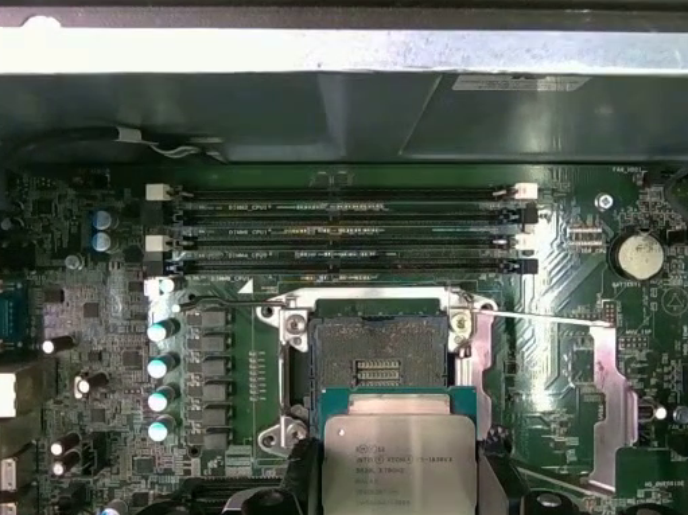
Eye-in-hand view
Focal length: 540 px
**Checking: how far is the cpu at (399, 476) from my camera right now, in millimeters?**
It's roughly 149 millimeters from the lens.

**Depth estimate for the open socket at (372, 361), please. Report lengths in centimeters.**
The camera is 22.9 centimeters from the open socket at (372, 361).

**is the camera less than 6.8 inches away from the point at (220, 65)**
Yes.

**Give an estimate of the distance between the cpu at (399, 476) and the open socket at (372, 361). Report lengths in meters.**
I get 0.082 meters.

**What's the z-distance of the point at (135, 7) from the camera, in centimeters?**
I'd estimate 8.0 centimeters.

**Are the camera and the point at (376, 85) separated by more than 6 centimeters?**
Yes.

